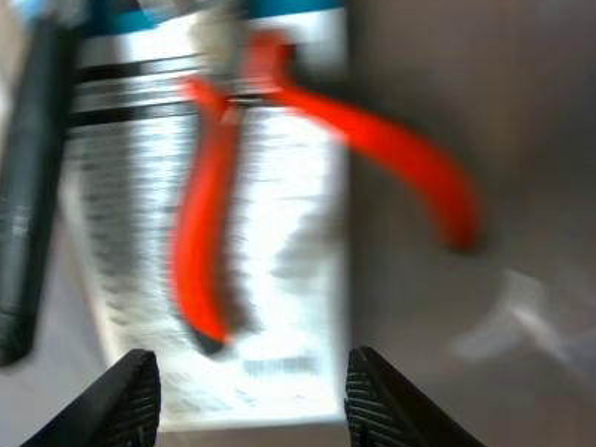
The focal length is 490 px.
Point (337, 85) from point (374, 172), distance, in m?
I'd say 0.031 m.
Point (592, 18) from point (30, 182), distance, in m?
I'd say 0.163 m.
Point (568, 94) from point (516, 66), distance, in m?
I'd say 0.020 m.
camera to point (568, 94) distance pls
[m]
Maybe 0.157 m.
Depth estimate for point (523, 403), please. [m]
Around 0.208 m.
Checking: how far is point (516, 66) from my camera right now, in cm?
I'd estimate 15.2 cm.
